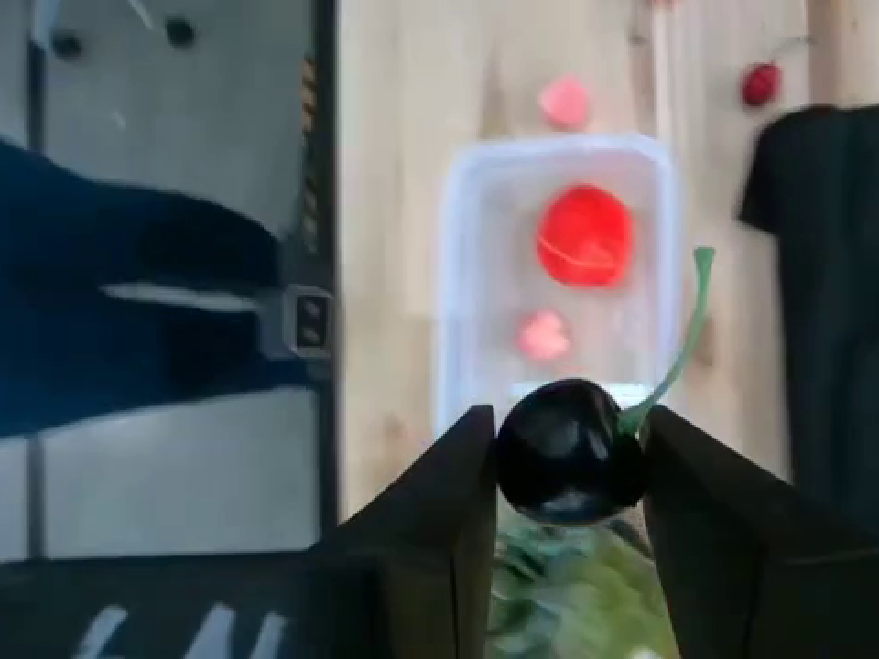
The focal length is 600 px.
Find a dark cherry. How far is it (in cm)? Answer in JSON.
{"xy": [570, 465], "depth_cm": 9.6}
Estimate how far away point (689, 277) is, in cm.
36.1
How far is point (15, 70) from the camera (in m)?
1.633
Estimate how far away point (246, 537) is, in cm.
138.6
